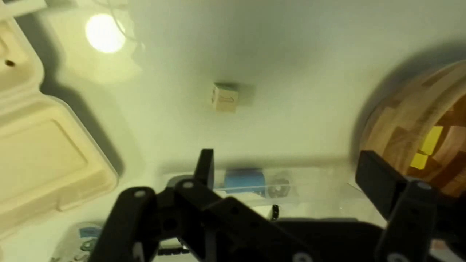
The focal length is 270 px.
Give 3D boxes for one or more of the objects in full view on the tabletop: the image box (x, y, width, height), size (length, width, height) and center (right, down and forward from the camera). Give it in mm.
- small wooden block: [212, 84, 27, 28]; [34, 31, 31]; [-11, -46, 365] mm

